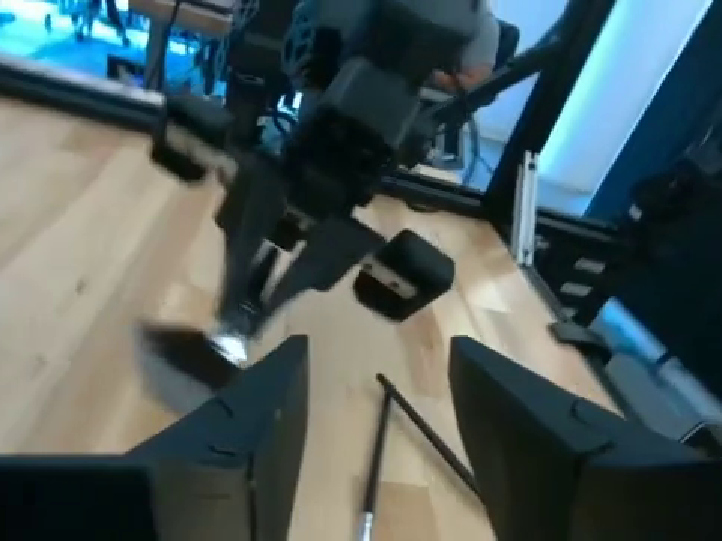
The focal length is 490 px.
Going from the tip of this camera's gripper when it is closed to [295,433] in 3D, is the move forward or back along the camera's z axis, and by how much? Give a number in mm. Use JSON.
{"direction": "back", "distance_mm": 23}

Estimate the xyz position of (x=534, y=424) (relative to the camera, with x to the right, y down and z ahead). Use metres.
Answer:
(0.025, 0.022, 0.071)

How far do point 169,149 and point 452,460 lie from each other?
0.248 meters

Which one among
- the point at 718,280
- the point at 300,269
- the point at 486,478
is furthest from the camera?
the point at 718,280

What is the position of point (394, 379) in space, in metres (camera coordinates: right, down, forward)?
(0.024, 0.080, 0.357)

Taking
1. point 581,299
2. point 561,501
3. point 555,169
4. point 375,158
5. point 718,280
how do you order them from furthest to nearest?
point 555,169, point 718,280, point 581,299, point 375,158, point 561,501

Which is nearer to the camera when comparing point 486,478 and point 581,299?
point 486,478

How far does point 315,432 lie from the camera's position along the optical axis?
29.3 cm

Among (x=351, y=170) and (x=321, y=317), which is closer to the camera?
(x=351, y=170)

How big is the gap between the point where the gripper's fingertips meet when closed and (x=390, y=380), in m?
0.251

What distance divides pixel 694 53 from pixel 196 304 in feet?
9.628

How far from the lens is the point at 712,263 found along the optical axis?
7.268ft

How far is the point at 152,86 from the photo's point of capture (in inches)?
72.18

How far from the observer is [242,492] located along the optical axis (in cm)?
5.6

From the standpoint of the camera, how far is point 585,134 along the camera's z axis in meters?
3.398

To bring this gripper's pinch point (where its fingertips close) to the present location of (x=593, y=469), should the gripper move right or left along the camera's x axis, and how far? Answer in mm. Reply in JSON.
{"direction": "right", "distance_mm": 22}

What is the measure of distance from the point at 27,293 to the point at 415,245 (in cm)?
25.9

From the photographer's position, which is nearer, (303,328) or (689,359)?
(303,328)

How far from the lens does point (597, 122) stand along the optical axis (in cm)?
333.8

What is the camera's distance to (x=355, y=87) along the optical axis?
0.773 ft

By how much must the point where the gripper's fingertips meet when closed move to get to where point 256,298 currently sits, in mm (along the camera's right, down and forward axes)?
(-61, -5, 150)

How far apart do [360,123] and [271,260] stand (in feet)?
0.291

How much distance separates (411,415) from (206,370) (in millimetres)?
138

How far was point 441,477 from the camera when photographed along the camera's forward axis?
294 mm

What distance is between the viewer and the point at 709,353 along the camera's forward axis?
7.089ft

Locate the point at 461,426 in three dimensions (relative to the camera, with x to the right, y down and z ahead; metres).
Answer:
(0.020, 0.031, 0.099)

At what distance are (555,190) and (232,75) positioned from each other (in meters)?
3.353
